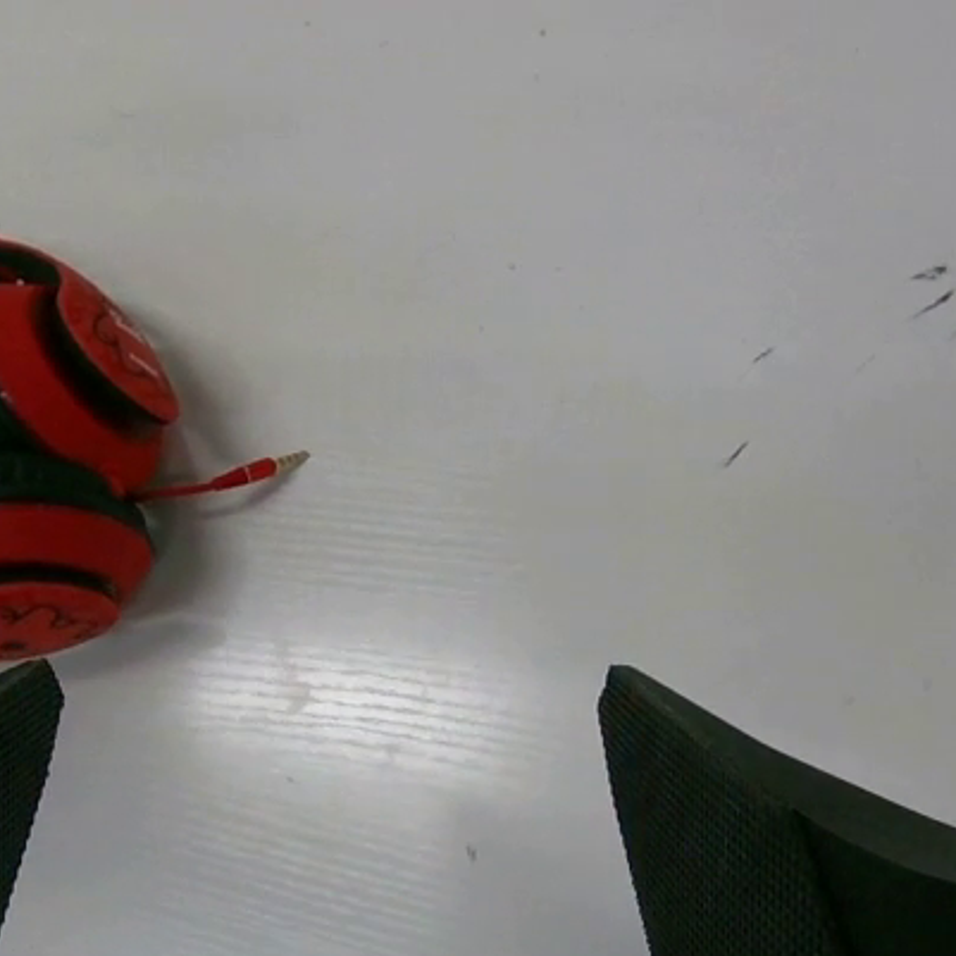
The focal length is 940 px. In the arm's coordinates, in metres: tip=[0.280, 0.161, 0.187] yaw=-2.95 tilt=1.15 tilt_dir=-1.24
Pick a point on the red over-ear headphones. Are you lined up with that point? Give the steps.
Red over-ear headphones: at (15, 535)
Going straight down, the gripper lands at: (506, 754)
Gap right in the picture ≈ -0.135 m
Gap up in the picture ≈ 0.063 m
Picture right, in the arm's axes = (cos(yaw), sin(yaw)) = (cos(-2.95), sin(-2.95)) = (-0.982, -0.190)
Picture up, in the arm's axes = (-sin(yaw), cos(yaw)) = (0.190, -0.982)
Move = gap right × picture right + gap up × picture up = -0.135 × (-0.982, -0.190) + 0.063 × (0.190, -0.982) = (0.145, -0.036) m
New position = tip + move = (0.280, 0.161) + (0.145, -0.036) = (0.425, 0.125) m
Length of the move = √(0.145² + (-0.036)²) = 0.149 m
Lined up (within 0.02 m)? 0.149 ≥ 0.02, so no
